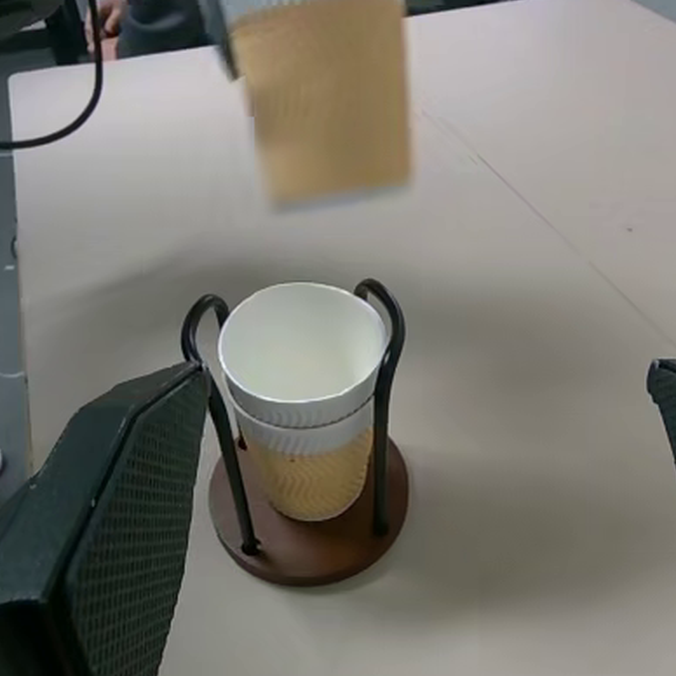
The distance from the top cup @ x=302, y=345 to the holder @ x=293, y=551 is 10.6cm.
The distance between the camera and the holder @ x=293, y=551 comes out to 33.2cm.
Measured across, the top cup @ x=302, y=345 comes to 6.6cm.
